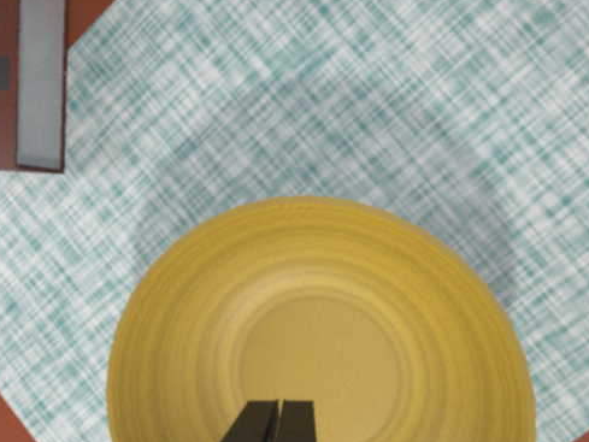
The image puts the bowl at [336, 342] at a depth of 21 centimetres.
In the real scene, the bowl at [336, 342] and the spot at [506, 371] are separated by 8 centimetres, point to point.
Looking through the camera, the spot at [530, 295] is about 19 centimetres away.
